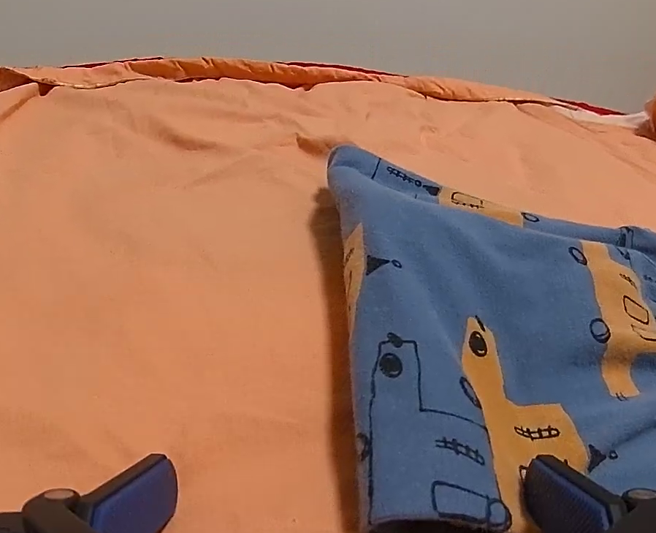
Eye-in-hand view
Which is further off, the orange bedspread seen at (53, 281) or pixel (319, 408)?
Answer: the orange bedspread seen at (53, 281)
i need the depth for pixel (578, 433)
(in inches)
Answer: around 6.1 in
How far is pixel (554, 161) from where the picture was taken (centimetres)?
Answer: around 47.2 cm
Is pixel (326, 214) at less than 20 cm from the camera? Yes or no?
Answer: no
